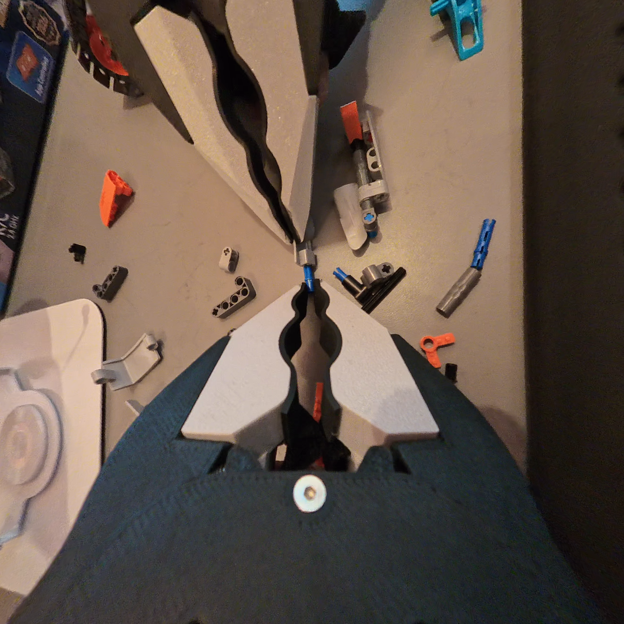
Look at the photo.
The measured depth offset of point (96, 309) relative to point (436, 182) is 7.6 cm.
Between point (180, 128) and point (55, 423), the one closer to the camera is point (180, 128).
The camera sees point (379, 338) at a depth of 9.3 cm.
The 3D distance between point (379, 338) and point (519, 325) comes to 7.4 cm.
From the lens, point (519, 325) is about 11.8 cm away.
